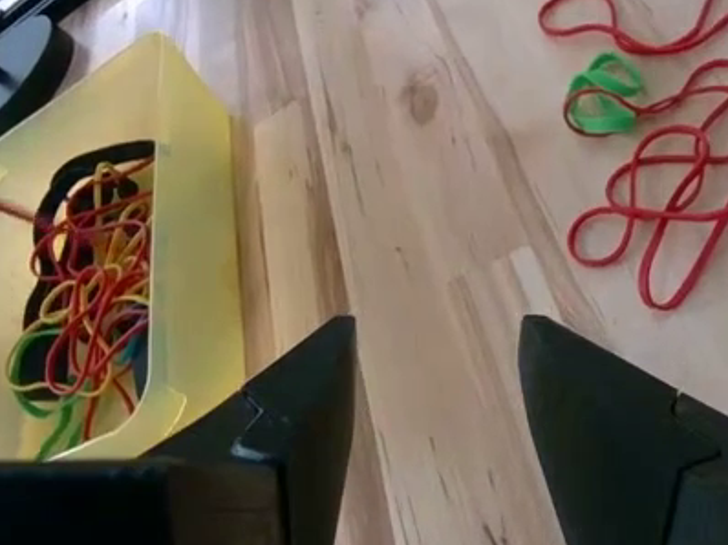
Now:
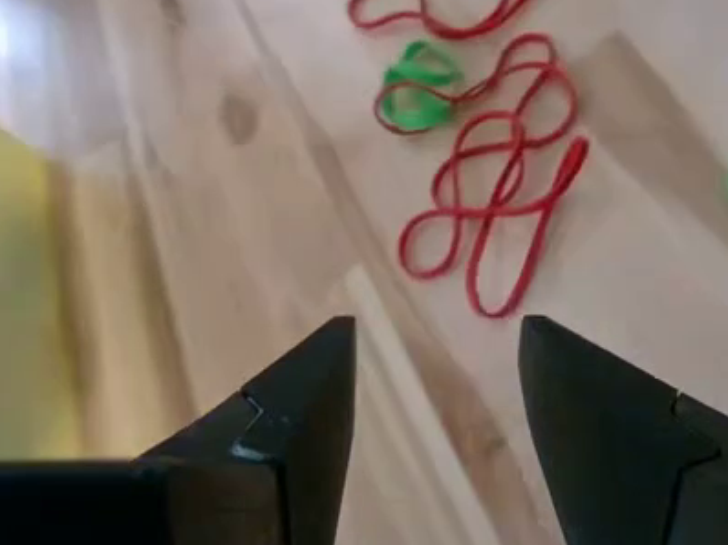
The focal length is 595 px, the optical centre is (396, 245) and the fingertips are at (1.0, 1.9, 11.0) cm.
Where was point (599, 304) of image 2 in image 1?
out of view
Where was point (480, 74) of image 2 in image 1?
[667, 90]
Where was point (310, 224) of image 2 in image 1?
[481, 204]
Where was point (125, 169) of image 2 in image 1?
[305, 132]
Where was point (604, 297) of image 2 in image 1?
out of view
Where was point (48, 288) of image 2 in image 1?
[227, 229]
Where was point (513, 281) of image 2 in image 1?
[682, 280]
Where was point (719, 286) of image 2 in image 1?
out of view
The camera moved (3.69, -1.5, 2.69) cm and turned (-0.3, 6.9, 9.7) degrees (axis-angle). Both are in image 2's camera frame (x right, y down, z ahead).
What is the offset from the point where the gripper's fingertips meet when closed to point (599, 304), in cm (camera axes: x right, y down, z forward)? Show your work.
Match in image 1: out of view, so can't triangulate
Depth by eye ≈ 17.4 cm
Right of the camera = (x - centre x) × depth / focal length = (599 - 396) × 17.4 / 595 = 5.9 cm
Down from the camera = (y - centre y) × depth / focal length = (304 - 245) × 17.4 / 595 = 1.7 cm
From the fingertips = (right, down, depth) - fingertips = (5.9, 1.7, 17.4) - (1.0, 1.9, 11.0) = (4.9, -0.2, 6.4) cm
Would closing now pinch that exact spot? no
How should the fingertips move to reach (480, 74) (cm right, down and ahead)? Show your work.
Match in image 1: (667, 90)
Lens distortion: small
Corrected for the turn = (667, 90) rotated by (0.3, -6.9, -9.7) degrees = (557, 58)
Disparity in x = 557 - 480 = 77 px
Pixels from centre = 557 - 396 = 161 px
Depth = (focal length × move right - pixels from centre × move ahead) / disparity = (595 × 3.69 - 161 × 2.69) / 77 = (2195.55 - 433.09) / 77 = 1762.46 / 77 = 22.9 cm
Right of the camera = (x - centre x) × depth / focal length = (480 - 396) × 22.9 / 595 = 3.2 cm
Down from the camera = (y - centre y) × depth / focal length = (74 - 245) × 22.9 / 595 = -6.6 cm
From the fingertips = (right, down, depth) - fingertips = (3.2, -6.6, 22.9) - (1.0, 1.9, 11.0) = (2.2, -8.5, 11.9) cm
Would closing now pinch that exact spot? no
